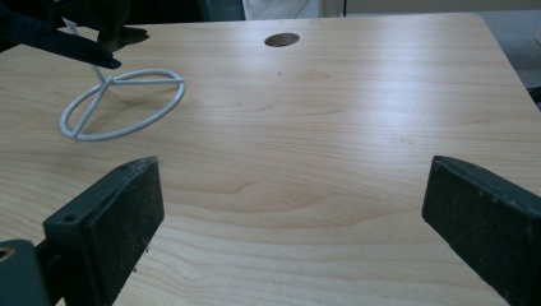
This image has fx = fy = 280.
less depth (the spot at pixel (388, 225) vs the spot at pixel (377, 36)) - The spot at pixel (388, 225).
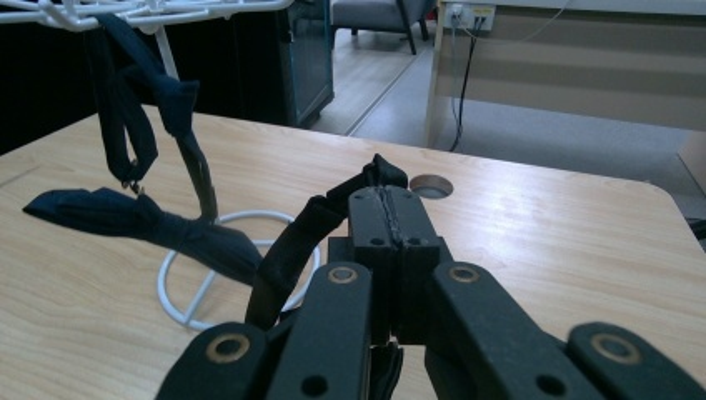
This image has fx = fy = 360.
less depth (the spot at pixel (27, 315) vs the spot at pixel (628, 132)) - The spot at pixel (27, 315).
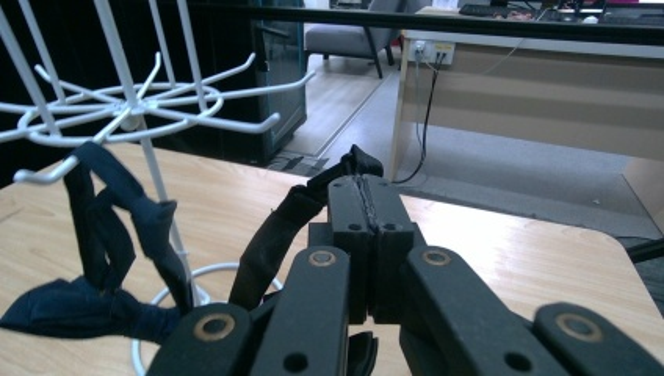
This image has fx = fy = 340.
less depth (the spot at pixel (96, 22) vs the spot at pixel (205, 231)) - The spot at pixel (205, 231).
